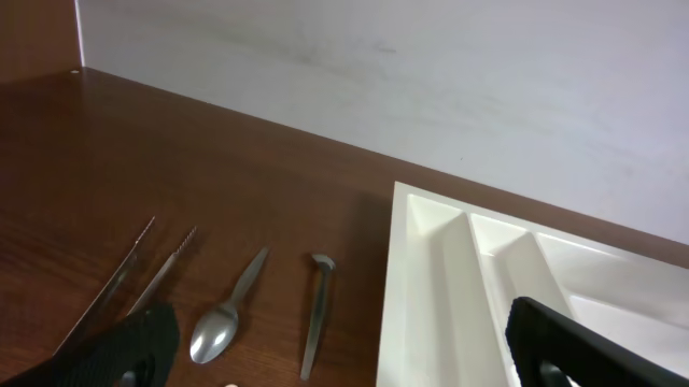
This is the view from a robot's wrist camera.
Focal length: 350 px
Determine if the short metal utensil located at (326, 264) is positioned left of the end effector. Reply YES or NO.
YES
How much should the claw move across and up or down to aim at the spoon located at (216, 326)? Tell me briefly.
You'd go 9.4 cm to the left and 12.7 cm down.
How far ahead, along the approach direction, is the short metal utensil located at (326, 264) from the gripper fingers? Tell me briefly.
Still 21.4 cm.
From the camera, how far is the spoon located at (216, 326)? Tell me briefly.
It's 25.5 cm away.
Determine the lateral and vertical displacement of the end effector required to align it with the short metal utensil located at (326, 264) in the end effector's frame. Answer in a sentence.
It's 1.9 cm to the left and 14.7 cm down in the gripper's frame.
